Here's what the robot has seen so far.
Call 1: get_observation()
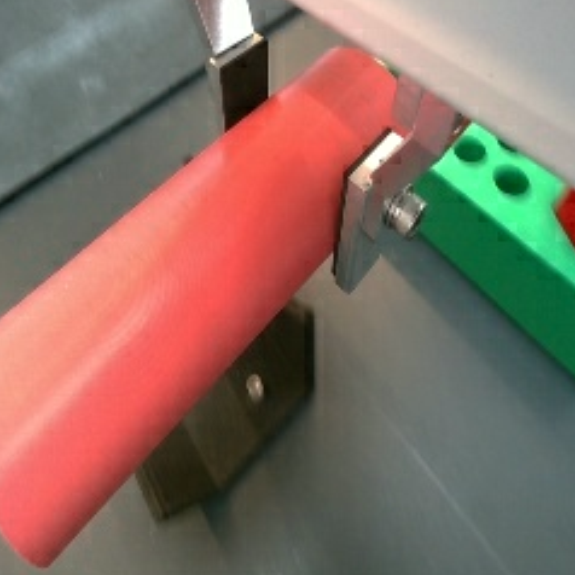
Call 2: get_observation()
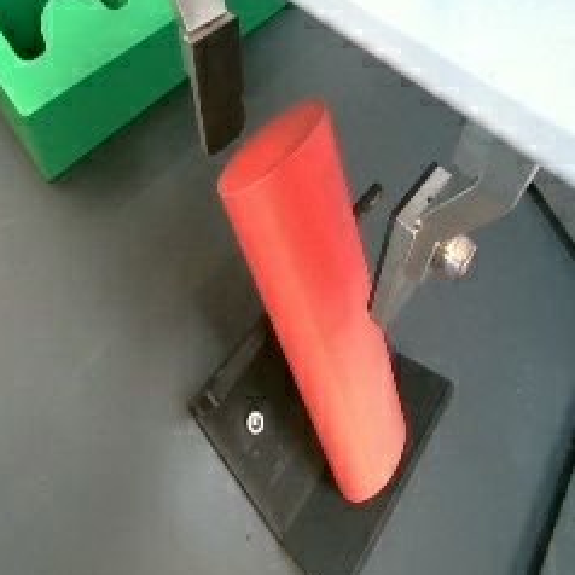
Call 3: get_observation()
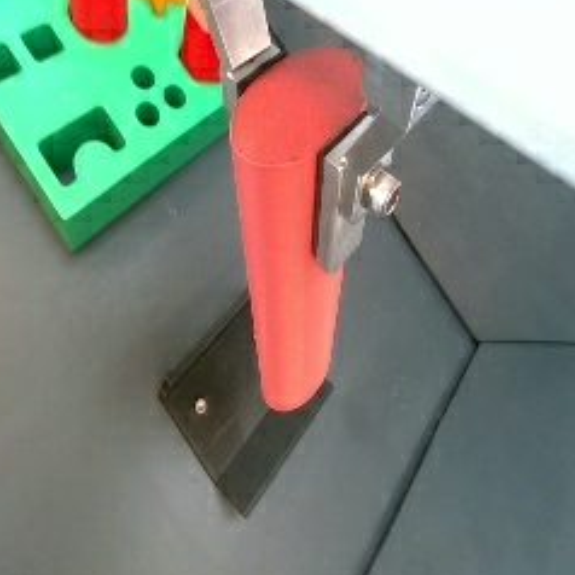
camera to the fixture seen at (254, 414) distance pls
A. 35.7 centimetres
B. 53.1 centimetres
A

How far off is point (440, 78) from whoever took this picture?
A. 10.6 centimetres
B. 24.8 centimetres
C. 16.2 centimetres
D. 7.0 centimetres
D

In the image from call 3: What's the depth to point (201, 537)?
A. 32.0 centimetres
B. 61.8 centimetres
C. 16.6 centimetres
A

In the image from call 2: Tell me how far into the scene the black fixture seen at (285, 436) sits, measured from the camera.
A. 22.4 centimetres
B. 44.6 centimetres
A

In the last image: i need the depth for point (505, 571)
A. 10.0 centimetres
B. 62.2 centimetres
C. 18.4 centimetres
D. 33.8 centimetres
D

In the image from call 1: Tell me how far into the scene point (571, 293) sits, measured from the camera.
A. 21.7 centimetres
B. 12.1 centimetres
A

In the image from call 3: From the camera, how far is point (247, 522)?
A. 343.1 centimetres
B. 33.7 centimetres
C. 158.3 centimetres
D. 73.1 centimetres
B

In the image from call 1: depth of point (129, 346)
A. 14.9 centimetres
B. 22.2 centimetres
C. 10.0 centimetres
C

